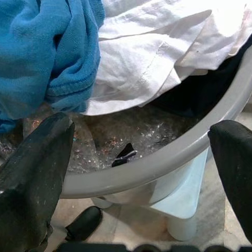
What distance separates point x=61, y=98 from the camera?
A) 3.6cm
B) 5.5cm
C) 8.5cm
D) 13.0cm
D
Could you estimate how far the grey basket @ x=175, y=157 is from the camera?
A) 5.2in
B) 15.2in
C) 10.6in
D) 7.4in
A
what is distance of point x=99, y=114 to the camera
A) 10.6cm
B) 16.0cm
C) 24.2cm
B
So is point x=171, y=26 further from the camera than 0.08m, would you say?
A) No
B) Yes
B
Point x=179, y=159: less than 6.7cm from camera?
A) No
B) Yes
A
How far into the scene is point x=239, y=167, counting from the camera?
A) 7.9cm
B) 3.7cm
A
